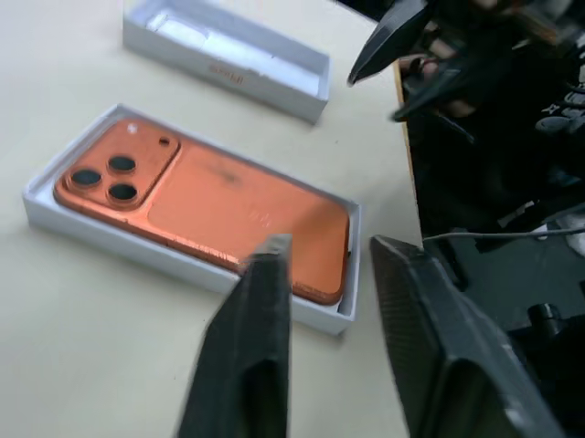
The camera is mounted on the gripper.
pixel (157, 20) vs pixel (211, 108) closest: Pixel (211, 108)
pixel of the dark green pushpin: Dark green pushpin not visible
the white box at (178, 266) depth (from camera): 0.169 metres
